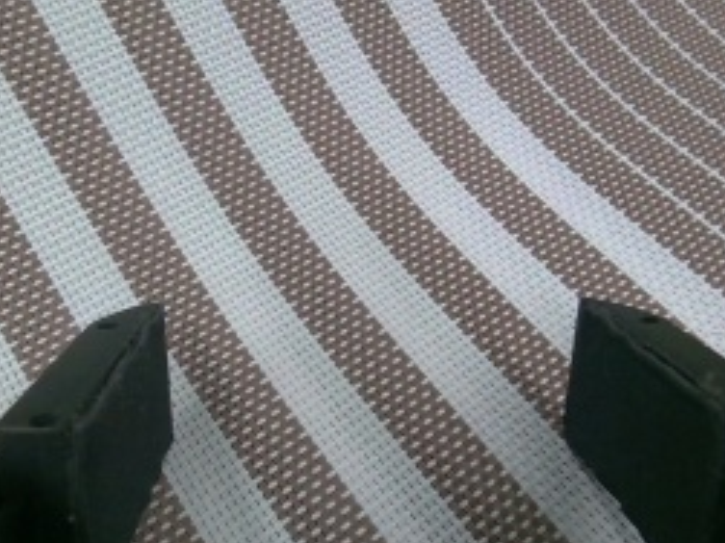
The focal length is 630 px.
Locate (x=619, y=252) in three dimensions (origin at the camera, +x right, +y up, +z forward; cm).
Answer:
(5.0, 0.4, 12.6)

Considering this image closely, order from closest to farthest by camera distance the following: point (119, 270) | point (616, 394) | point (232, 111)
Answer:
1. point (616, 394)
2. point (119, 270)
3. point (232, 111)

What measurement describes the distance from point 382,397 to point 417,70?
7.7cm

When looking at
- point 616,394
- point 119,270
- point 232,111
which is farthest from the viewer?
point 232,111

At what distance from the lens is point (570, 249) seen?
0.412ft

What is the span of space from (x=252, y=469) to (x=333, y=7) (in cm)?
10.0

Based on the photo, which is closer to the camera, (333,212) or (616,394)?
(616,394)

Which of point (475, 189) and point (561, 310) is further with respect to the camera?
point (475, 189)

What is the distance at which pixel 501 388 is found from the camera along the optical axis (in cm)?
10.5

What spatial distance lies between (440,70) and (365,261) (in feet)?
0.175

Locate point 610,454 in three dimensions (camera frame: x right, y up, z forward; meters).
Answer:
(0.031, -0.023, 0.079)

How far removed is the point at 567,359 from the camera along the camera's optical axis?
0.338 ft

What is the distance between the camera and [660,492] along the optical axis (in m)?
0.070

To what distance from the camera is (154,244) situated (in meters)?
0.113

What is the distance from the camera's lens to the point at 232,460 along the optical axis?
0.095 m

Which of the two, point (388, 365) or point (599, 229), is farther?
point (599, 229)

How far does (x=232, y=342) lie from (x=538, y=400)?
51 mm

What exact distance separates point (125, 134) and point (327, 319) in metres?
0.054

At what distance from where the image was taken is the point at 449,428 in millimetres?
103

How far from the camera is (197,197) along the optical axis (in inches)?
4.72

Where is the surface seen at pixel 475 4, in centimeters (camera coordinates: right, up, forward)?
(2.6, 6.3, 15.3)

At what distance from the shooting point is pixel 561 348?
10.4cm

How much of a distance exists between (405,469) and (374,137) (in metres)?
0.070
